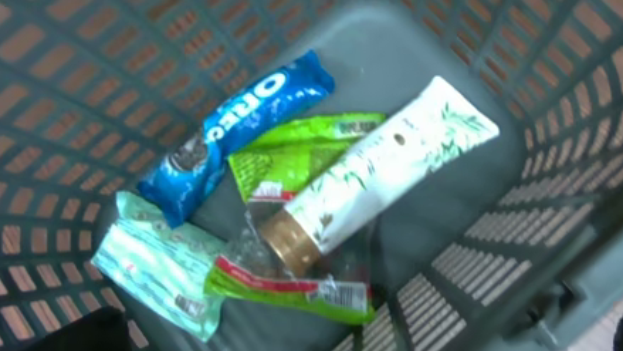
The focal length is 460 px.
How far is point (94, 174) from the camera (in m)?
0.387
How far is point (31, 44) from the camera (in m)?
0.268
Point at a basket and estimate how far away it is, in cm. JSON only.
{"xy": [100, 20], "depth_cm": 28.3}
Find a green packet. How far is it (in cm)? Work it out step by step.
Pixel: (156, 257)
Opposite edges: (142, 303), (188, 224)
Size in the image = √((188 - 142)² + (303 - 224)²) = 91 px
Real size ≈ 7.5 cm
Depth = focal length × real size / size in the image = 460 × 7.5 / 91 = 37.9 cm
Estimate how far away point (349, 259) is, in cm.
37.6
